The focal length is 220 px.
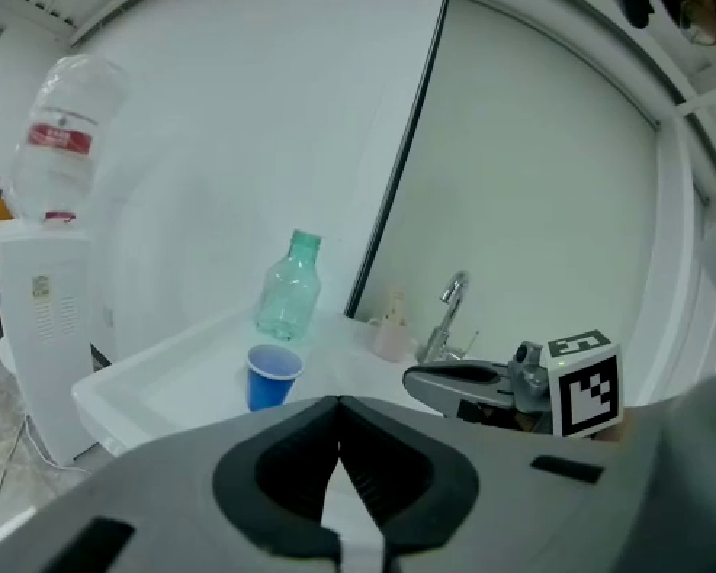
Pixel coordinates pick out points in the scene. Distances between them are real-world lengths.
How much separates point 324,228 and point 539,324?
878 mm

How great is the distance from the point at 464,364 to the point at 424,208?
1.997ft

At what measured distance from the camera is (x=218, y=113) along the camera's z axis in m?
0.56

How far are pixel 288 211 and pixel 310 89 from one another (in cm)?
40.8

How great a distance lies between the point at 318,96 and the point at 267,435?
2.613ft

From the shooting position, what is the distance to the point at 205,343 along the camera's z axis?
0.32 m

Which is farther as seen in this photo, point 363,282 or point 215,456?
point 363,282

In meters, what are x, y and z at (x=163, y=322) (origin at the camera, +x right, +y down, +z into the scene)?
(-0.760, 0.143, 0.665)

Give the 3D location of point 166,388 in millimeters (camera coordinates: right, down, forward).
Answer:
(-231, 125, 195)

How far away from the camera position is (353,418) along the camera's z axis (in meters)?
0.09

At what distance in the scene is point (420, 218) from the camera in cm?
71.8

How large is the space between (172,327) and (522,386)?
99.6cm

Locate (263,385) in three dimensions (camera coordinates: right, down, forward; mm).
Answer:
(-109, 117, 229)

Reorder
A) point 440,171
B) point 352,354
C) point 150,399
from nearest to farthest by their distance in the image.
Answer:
point 150,399, point 352,354, point 440,171

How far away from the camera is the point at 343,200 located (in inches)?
22.56

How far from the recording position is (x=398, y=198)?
2.335 ft

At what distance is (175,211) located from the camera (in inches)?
23.96

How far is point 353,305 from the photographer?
29.39 inches

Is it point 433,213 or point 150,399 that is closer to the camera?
point 150,399

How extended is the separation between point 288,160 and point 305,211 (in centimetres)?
16.8

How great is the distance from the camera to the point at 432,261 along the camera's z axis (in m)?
0.73

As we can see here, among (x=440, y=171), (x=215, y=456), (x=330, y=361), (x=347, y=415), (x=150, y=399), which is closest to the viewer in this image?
(x=215, y=456)

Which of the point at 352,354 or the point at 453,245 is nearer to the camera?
the point at 352,354
